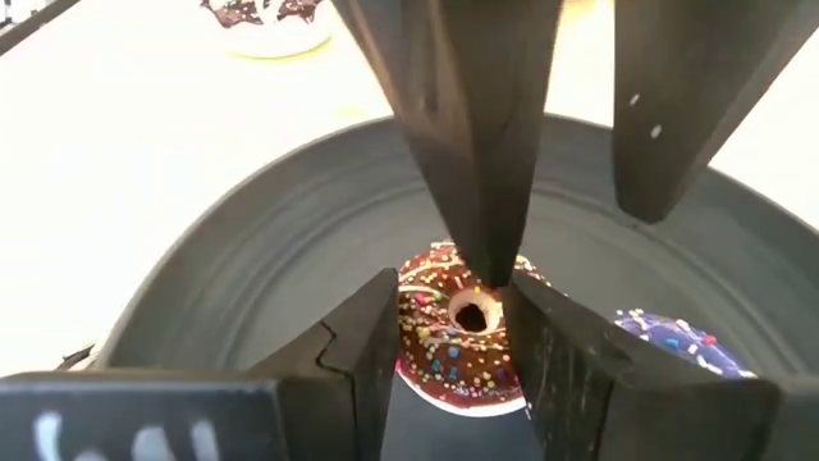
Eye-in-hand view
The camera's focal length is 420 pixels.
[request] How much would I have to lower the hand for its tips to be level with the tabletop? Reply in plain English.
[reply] The tips are 3 cm up.
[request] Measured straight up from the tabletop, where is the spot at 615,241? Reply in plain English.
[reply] Its height is 2 cm.
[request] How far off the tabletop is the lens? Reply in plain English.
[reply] The camera is at 12 cm.
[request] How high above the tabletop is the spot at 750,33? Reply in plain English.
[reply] It's 9 cm up.
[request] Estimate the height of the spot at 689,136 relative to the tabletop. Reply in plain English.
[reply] Its height is 7 cm.
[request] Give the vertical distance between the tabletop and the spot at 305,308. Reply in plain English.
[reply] Its height is 2 cm.
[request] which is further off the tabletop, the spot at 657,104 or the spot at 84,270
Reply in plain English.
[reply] The spot at 657,104 is higher.
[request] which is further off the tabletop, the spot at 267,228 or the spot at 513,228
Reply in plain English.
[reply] The spot at 513,228 is higher.
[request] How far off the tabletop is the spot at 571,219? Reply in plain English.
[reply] It's 2 cm up.
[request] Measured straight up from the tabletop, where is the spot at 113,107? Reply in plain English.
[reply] It's 0 cm up.
